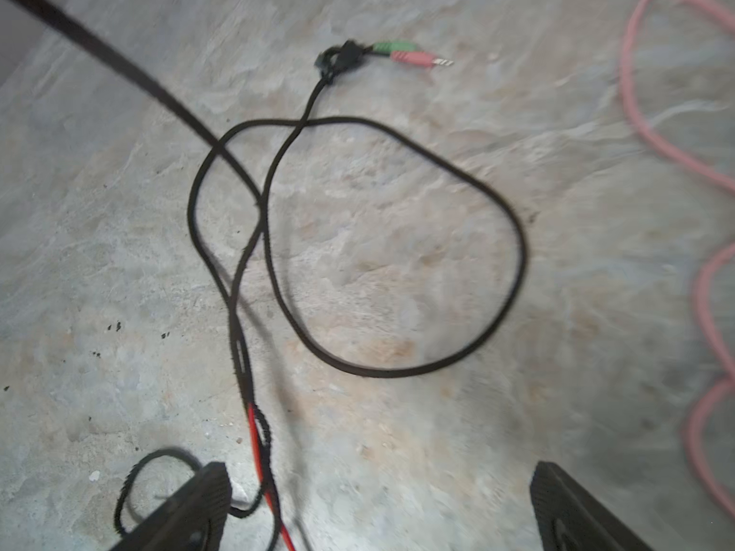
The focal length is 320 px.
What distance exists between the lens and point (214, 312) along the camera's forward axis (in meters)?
0.246

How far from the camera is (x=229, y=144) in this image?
29.3cm

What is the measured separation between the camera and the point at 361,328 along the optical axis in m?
0.214

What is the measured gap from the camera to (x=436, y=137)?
0.243m

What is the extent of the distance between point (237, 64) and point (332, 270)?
0.734ft

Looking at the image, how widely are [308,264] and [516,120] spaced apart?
0.177 meters

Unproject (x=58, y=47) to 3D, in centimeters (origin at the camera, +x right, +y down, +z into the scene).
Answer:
(-35.5, -24.6, 40.3)

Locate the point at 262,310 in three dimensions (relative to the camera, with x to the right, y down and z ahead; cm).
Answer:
(-7.7, 2.5, 23.6)

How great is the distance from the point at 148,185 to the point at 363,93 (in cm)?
20.6

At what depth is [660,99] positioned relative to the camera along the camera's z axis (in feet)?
0.691

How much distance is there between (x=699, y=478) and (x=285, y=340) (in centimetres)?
24.1

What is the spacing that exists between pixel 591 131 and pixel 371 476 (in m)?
0.251

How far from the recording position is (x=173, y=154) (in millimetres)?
306

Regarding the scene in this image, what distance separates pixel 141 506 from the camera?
0.215 metres

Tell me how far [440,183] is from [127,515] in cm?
30.6

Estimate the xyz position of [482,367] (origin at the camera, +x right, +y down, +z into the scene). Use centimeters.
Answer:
(6.9, 5.2, 18.8)

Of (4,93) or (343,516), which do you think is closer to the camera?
(343,516)

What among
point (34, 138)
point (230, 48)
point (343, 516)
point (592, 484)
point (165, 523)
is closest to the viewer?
point (165, 523)

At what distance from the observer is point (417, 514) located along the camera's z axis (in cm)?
17.4

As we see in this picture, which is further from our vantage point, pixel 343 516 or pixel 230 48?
pixel 230 48

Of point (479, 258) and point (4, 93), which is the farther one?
point (4, 93)

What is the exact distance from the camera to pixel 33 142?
36.2cm

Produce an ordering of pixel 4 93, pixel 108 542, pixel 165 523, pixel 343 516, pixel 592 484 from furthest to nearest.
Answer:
1. pixel 4 93
2. pixel 108 542
3. pixel 343 516
4. pixel 592 484
5. pixel 165 523
